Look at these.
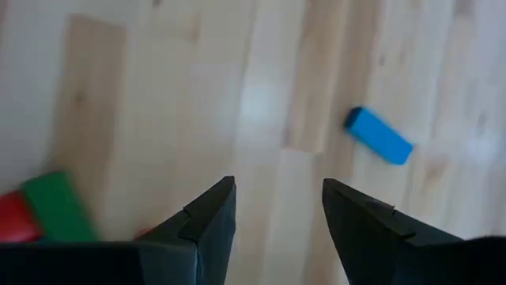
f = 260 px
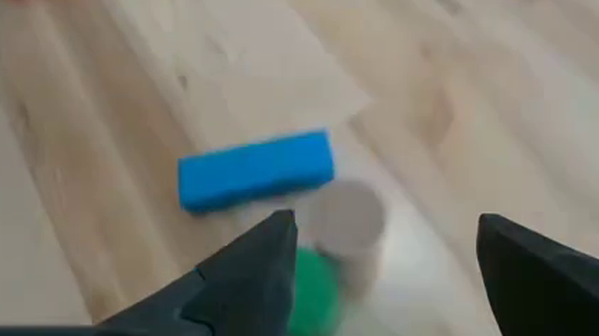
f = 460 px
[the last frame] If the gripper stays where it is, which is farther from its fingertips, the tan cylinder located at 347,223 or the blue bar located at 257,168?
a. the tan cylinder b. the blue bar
b.
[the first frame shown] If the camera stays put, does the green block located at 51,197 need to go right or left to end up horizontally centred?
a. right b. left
a.
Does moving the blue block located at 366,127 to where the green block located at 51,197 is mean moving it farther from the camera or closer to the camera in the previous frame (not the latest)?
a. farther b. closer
b.
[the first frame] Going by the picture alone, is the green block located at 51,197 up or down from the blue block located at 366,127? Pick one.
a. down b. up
a.
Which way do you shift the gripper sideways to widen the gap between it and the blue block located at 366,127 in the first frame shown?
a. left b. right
a.
